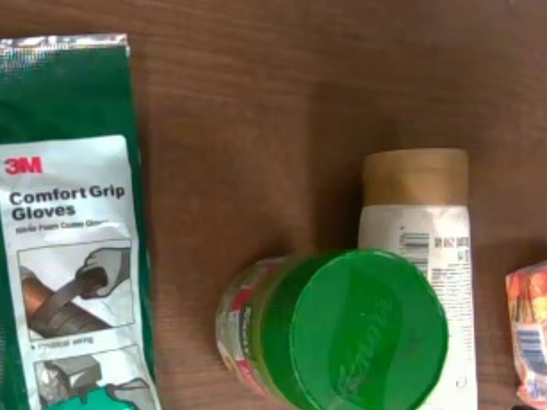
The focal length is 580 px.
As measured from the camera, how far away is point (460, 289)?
0.923 ft

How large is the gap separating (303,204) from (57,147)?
12.8 centimetres

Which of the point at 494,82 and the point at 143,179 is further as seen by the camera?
the point at 494,82

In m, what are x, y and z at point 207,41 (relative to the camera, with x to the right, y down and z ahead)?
(-0.034, -0.082, 0.298)

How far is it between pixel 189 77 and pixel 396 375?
6.67 inches

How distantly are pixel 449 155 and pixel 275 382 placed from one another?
0.139 metres

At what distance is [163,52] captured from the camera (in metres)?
0.287

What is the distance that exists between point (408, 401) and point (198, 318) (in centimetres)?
10.4

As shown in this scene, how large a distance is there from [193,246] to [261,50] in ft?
0.357

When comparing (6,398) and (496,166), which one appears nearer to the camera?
(6,398)

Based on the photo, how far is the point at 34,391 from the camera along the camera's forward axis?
0.735 feet

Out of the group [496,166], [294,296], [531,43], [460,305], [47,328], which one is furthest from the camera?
[531,43]

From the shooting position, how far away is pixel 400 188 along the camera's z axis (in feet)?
0.958

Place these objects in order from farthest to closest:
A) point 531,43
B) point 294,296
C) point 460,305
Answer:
point 531,43 → point 460,305 → point 294,296

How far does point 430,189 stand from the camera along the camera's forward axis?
0.285 m

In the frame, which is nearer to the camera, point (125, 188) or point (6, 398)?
point (6, 398)

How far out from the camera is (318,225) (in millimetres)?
308

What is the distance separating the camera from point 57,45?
0.820 feet

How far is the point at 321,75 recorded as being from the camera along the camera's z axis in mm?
321

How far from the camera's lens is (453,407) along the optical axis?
11.18 inches

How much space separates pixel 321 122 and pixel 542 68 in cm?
15.5

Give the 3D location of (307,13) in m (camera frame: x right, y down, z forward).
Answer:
(0.016, -0.102, 0.324)

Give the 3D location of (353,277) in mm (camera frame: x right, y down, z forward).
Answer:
(28, 26, 214)
